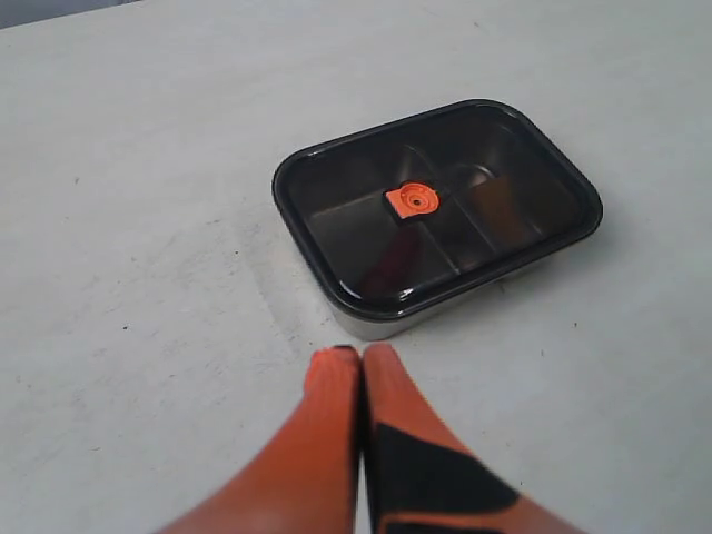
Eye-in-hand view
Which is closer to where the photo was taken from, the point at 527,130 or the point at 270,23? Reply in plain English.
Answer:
The point at 527,130 is the nearer one.
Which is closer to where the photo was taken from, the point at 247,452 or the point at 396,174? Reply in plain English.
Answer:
The point at 247,452 is the nearer one.
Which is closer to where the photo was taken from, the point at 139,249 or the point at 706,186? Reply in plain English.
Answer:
The point at 139,249 is the nearer one.
